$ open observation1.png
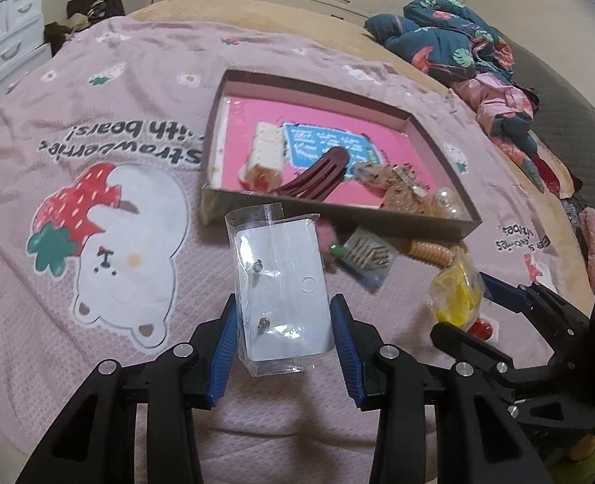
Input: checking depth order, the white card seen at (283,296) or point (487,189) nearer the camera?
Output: The white card seen at (283,296)
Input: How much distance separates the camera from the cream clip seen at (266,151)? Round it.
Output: 20 cm
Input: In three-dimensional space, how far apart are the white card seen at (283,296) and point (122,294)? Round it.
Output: 11 cm
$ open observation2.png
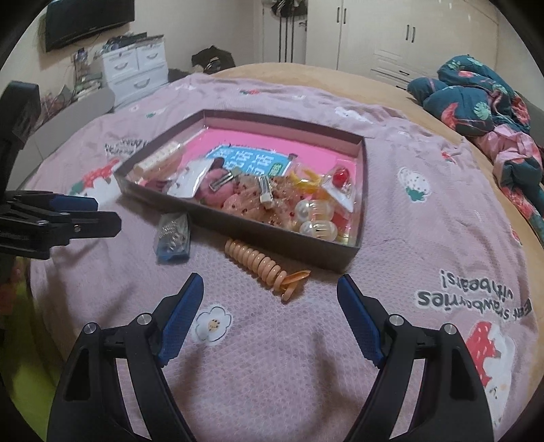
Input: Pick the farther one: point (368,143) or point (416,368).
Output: Point (368,143)
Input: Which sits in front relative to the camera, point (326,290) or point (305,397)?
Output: Point (305,397)
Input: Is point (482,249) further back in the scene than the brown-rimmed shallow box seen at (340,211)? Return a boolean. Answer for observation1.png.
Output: True
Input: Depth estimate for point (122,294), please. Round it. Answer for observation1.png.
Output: 14 cm
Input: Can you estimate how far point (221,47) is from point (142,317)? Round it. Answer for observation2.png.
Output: 298 cm
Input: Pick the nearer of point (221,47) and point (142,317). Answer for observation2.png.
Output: Point (142,317)
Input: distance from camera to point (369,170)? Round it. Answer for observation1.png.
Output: 27 cm
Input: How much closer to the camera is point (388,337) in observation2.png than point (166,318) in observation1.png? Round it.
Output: 8 cm
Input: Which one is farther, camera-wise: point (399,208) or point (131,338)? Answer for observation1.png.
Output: Point (399,208)
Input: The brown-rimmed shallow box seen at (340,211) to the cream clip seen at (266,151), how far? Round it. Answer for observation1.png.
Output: 7 cm
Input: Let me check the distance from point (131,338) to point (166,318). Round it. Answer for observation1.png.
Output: 3 cm
